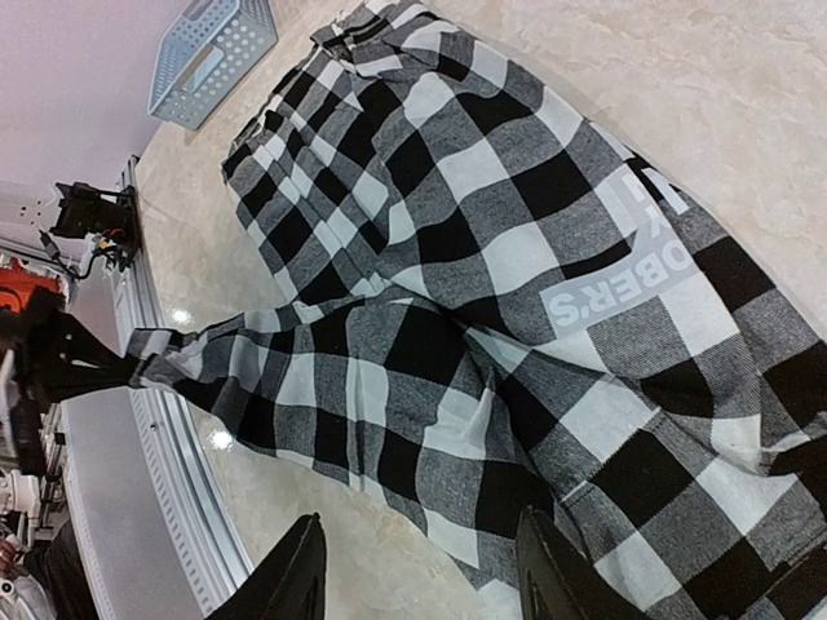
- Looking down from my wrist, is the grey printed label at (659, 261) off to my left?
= No
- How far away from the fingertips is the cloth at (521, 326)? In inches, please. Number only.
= 5.6
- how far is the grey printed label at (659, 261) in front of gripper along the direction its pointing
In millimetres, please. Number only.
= 115
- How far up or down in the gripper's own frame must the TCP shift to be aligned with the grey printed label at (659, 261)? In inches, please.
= 1.2 up
